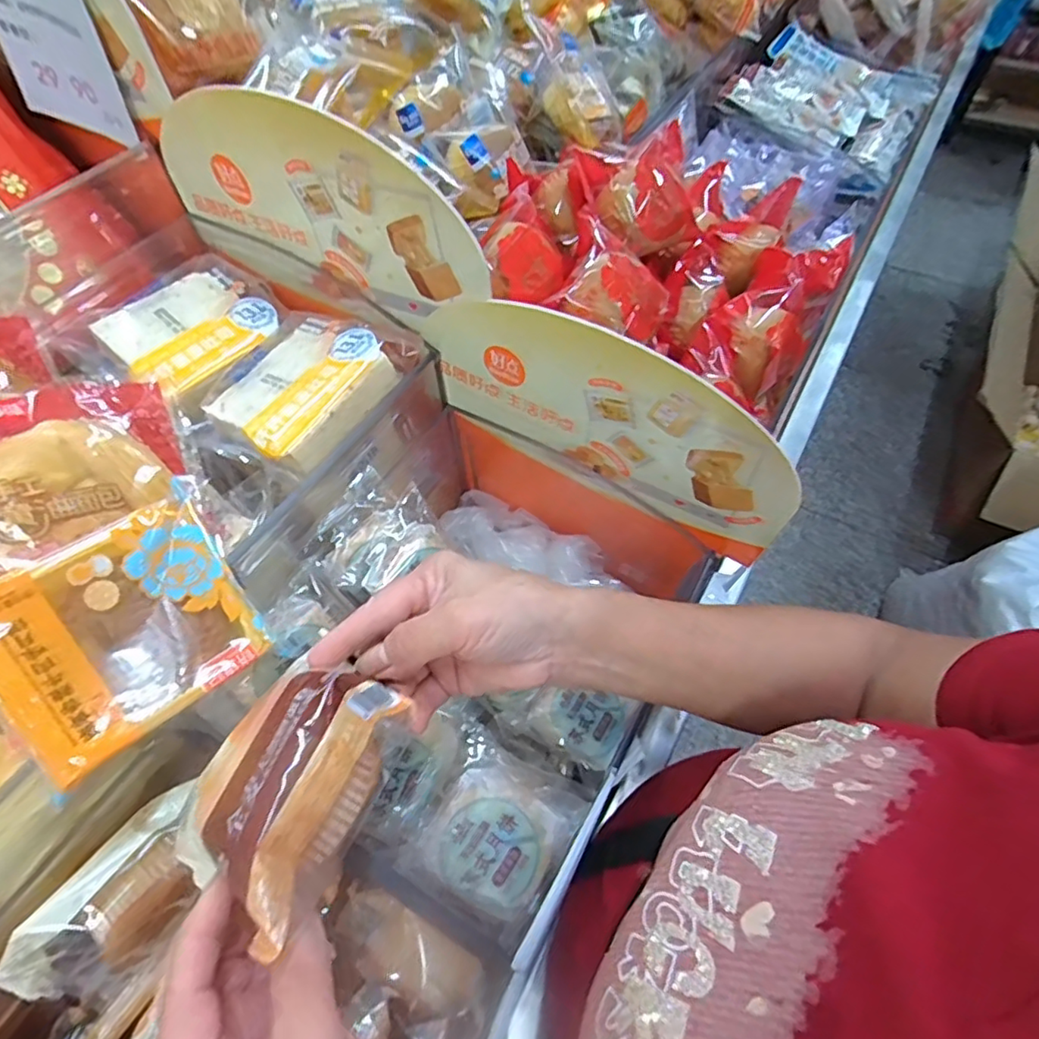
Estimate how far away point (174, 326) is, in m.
0.444
